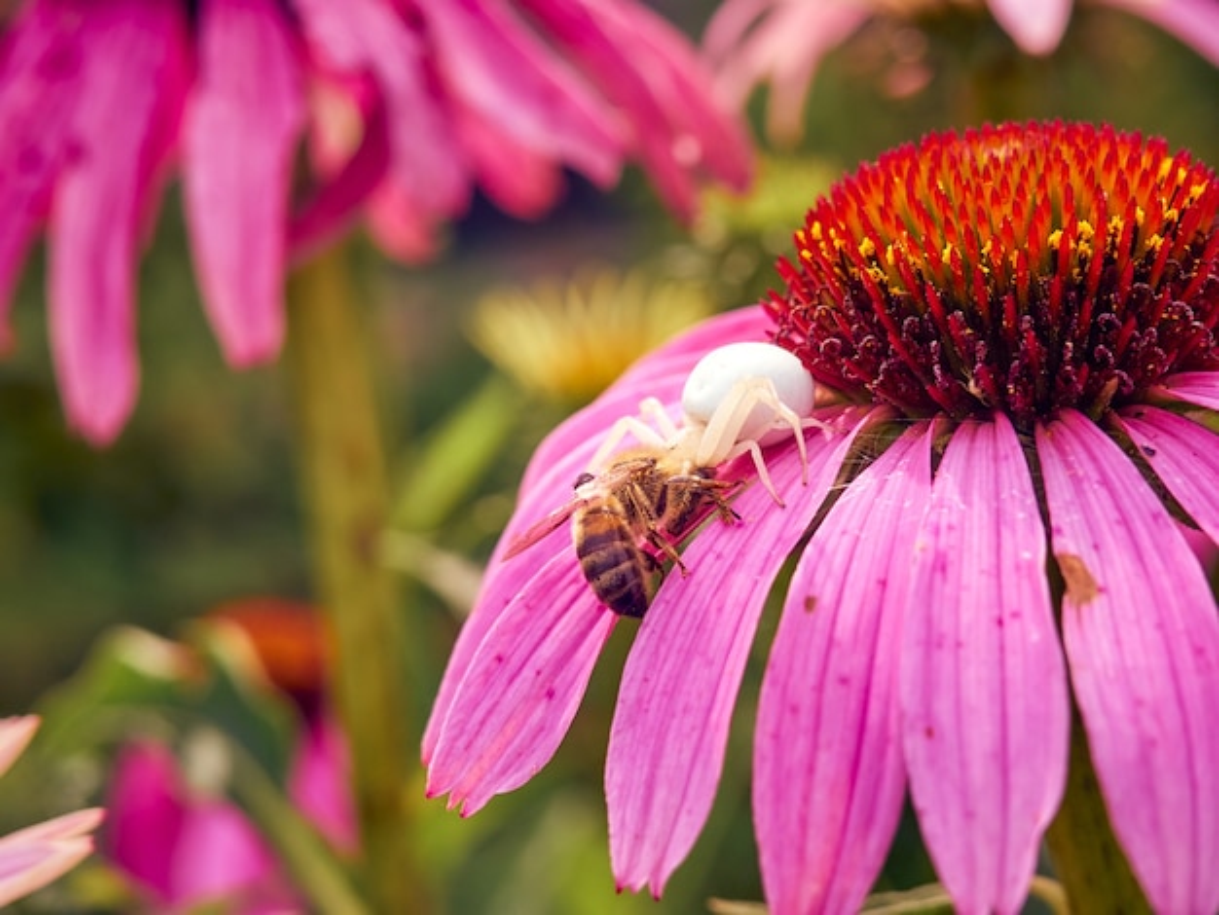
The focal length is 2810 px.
Of the surface at (544, 82) and the drooping petal located at (700, 668), the camera is farther from the surface at (544, 82).
Going straight from the drooping petal located at (700, 668) to the white crab spider located at (729, 411) covers 23 mm.
The white crab spider sits 186 mm from the camera.
The distance between the lens and the surface at (452, 768) is 176 mm.
Of the surface at (275, 180) and the surface at (1145, 643), the more distant from the viewpoint is the surface at (275, 180).
The vector from the surface at (452, 768) to the surface at (544, 82) has a length of 86 mm.
